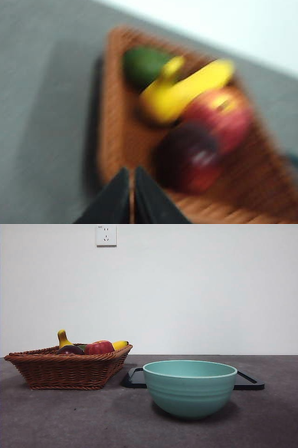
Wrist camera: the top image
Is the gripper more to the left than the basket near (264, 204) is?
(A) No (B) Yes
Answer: B
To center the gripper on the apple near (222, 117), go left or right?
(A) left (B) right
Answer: B
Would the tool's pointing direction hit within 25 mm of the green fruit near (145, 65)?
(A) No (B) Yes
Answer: A
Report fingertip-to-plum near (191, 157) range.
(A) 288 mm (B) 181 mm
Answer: B
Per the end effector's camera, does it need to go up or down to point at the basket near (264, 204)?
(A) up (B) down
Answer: B
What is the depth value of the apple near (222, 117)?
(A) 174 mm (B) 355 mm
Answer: B
